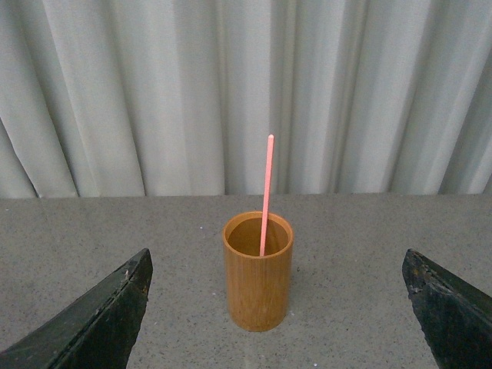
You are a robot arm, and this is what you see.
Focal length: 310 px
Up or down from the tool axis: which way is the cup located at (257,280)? down
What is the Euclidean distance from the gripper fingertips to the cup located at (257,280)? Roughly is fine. approx 9 in
